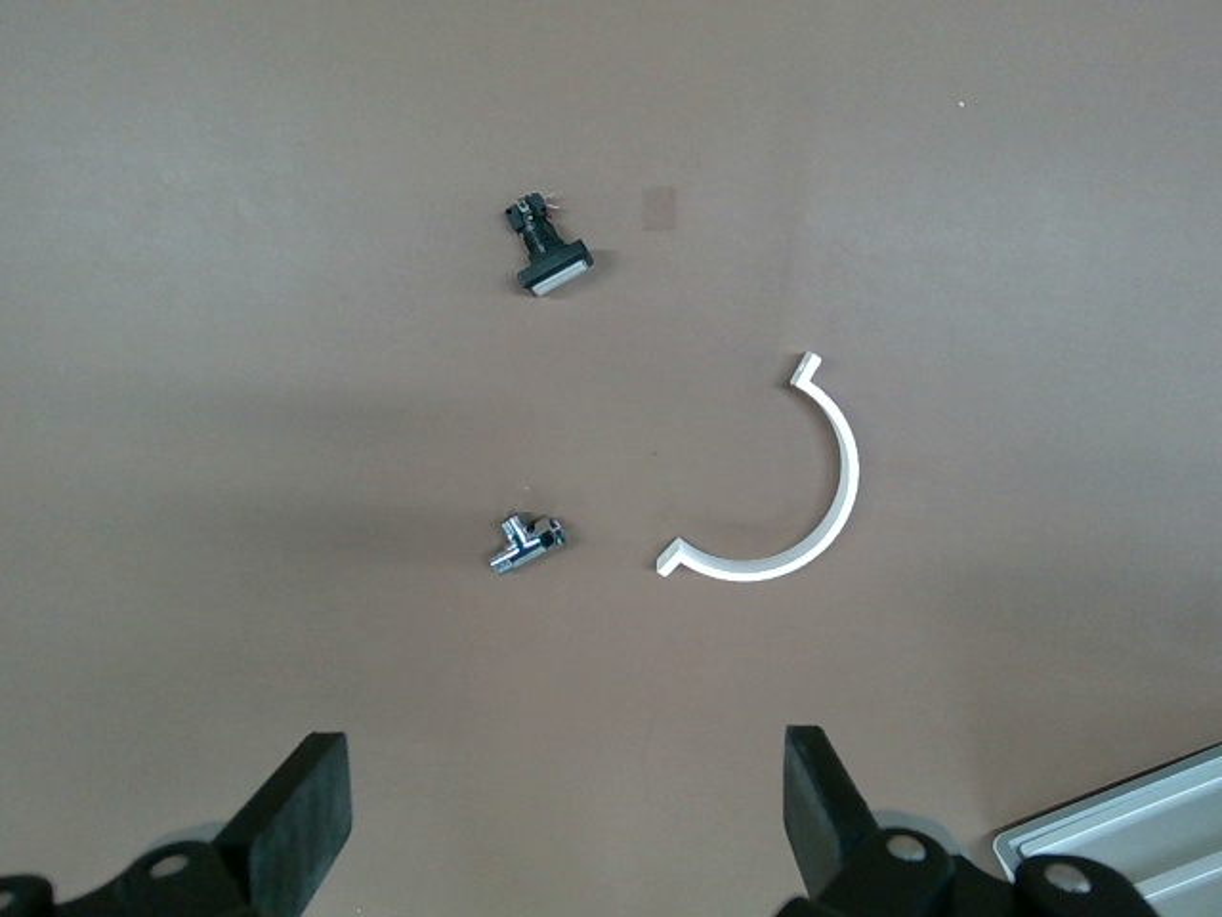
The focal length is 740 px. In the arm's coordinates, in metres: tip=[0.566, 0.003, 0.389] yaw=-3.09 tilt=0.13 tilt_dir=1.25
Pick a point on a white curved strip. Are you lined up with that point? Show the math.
White curved strip: at (680, 554)
Going straight down, the gripper lands at: (627, 439)
Offset right in the picture ≈ 0.039 m
Offset up in the picture ≈ -0.085 m
Picture right, in the arm's axes = (cos(yaw), sin(yaw)) = (cos(-3.09), sin(-3.09)) = (-0.999, -0.052)
Picture up, in the arm's axes = (-sin(yaw), cos(yaw)) = (0.052, -0.999)
Move = offset right × picture right + offset up × picture up = 0.039 × (-0.999, -0.052) + (-0.085) × (0.052, -0.999) = (-0.043, 0.083) m
Target = tip + move = (0.566, 0.003) + (-0.043, 0.083) = (0.523, 0.086) m
Distance to move = √((-0.043)² + 0.083²) = 0.093 m
Lined up (within 0.02 m)? 0.093 ≥ 0.02, so no
